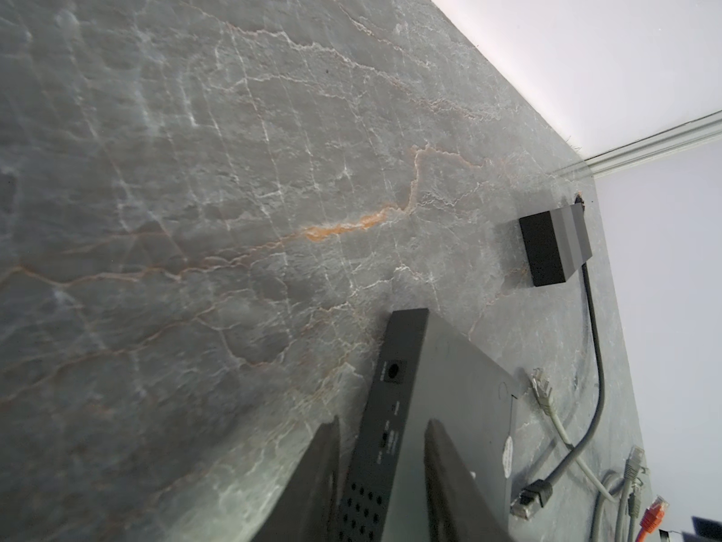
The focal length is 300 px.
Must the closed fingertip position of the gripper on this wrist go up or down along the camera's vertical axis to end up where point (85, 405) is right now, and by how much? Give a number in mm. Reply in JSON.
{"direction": "up", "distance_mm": 17}

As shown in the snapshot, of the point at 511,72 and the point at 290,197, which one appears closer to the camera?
the point at 290,197

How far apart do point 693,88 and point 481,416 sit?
24.88 inches

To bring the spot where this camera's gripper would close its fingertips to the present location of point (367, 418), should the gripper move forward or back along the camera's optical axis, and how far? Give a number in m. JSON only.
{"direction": "forward", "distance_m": 0.040}

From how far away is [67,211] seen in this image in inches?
3.39

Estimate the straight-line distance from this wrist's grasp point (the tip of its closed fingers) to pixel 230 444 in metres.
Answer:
0.048

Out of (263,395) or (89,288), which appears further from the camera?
(263,395)

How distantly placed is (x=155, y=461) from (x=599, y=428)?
484 millimetres

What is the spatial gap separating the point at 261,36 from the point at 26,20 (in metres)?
0.073

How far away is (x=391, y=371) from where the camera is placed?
13.8 cm

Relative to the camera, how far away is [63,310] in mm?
83

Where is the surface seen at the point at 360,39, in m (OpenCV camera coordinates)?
(0.000, -0.126, 0.176)

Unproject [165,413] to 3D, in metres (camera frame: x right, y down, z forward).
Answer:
(-0.057, 0.039, 0.093)

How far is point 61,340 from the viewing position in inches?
3.23

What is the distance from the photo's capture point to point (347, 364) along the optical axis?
0.138 meters

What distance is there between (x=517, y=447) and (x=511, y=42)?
1.236 ft

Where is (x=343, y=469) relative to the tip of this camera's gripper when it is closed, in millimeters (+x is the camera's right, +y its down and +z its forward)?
(-11, 27, 33)

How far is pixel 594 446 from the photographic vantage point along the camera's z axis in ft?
1.155

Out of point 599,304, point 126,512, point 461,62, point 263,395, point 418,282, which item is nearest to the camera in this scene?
point 126,512

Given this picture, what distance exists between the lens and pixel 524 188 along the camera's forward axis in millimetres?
320

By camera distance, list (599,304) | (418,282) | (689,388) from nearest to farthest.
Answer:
(418,282), (599,304), (689,388)

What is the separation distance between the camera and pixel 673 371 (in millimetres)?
555

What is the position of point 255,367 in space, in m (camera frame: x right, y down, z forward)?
(-0.037, 0.032, 0.112)

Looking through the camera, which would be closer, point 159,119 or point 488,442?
point 159,119

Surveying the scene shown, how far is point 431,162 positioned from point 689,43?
43.4cm

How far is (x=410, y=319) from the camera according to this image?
0.145 meters

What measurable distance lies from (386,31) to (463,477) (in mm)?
227
